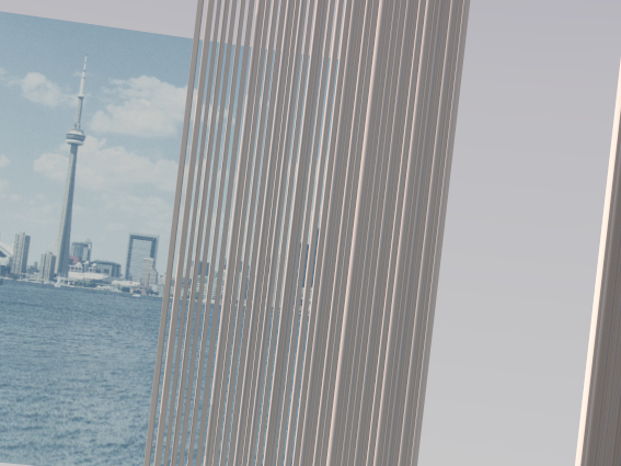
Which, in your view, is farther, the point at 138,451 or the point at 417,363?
the point at 138,451

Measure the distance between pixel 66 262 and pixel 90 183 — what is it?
2731 millimetres

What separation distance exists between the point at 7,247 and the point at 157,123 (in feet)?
21.0

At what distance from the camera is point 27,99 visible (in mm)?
32344

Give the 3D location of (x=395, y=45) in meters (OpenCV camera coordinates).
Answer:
(0.30, -0.65, 3.47)

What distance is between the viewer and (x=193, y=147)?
2964 mm

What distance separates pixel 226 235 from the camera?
3.02 m

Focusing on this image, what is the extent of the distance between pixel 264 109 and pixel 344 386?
38.1 inches

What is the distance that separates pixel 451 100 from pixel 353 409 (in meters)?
1.18

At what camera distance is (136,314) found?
1267 inches

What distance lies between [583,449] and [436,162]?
1438 mm

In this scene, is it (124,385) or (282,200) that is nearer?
(282,200)

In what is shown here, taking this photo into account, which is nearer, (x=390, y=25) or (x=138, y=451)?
(x=390, y=25)

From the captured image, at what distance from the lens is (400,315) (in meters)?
3.45

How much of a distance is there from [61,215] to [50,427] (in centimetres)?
699

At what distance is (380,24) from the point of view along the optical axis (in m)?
3.41

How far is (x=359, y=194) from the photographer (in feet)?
11.1

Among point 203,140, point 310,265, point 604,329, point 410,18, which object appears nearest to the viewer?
point 203,140

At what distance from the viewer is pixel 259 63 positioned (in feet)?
10.3

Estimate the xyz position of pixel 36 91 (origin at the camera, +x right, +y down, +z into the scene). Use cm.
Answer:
(-902, -463, 3239)

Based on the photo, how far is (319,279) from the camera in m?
3.23

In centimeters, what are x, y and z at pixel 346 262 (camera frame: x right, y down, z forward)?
(12, 10, 330)

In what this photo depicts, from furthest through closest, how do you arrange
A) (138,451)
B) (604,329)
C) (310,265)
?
(138,451)
(604,329)
(310,265)
